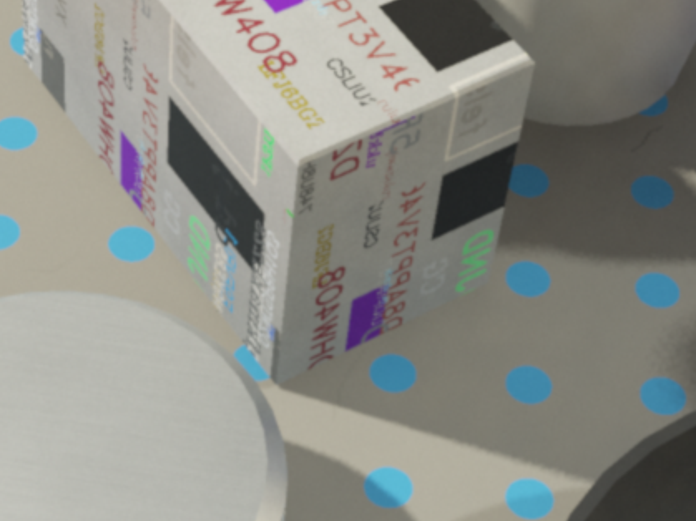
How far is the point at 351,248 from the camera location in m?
0.452

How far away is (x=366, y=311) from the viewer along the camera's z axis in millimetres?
474

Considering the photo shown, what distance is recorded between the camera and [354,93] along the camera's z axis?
0.432 metres

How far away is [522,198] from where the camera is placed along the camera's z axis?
514 mm

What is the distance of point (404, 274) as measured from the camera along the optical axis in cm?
47.2

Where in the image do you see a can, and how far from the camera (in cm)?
[55, 513], 40.9 cm

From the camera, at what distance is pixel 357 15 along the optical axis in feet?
1.462

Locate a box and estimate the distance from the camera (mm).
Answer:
(281,102), 429 mm

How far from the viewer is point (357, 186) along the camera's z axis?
0.437m

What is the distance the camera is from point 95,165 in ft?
1.671
